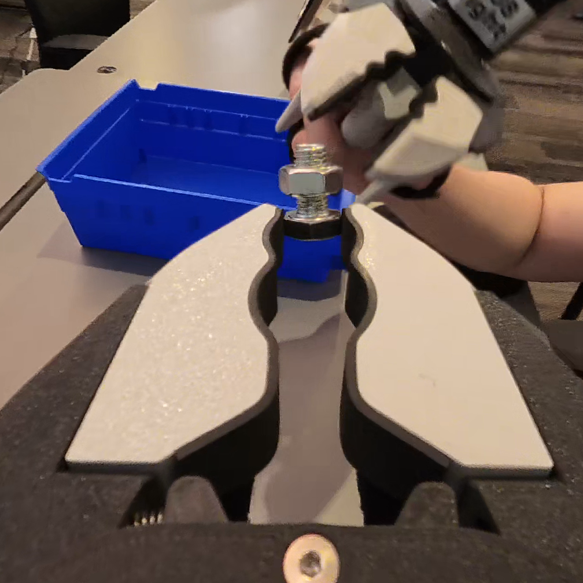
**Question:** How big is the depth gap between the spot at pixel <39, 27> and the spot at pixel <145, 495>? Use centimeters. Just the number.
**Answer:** 111.1

